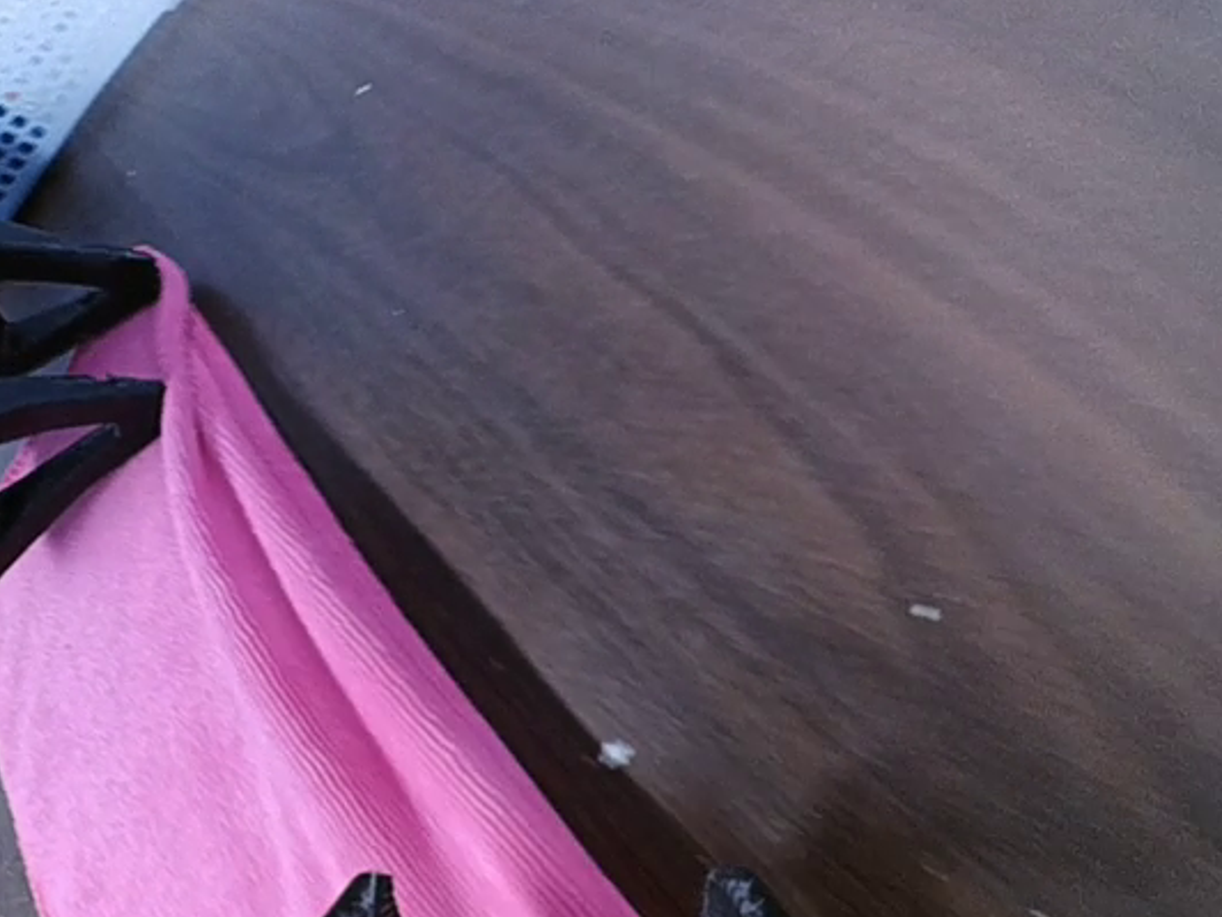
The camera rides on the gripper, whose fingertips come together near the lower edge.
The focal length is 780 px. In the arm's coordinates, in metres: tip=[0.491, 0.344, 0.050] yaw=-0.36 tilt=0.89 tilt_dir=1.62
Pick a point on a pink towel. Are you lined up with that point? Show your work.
Pink towel: at (230, 731)
Spot straight below the gripper: (601, 893)
Gap right in the picture ~ -0.081 m
Gap up in the picture ~ 0.026 m
Picture right, in the arm's axes = (cos(yaw), sin(yaw)) = (cos(-0.36), sin(-0.36)) = (0.936, -0.352)
Picture up, in the arm's axes = (-sin(yaw), cos(yaw)) = (0.352, 0.936)
Move = gap right * picture right + gap up * picture up = -0.081 * (0.936, -0.352) + 0.026 * (0.352, 0.936) = (-0.067, 0.053) m
Target = tip + move = (0.491, 0.344) + (-0.067, 0.053) = (0.424, 0.397) m
Distance to move = sqrt((-0.067)**2 + 0.053**2) = 0.085 m
Lined up (within 0.02 m)? 0.085 >= 0.02, so no
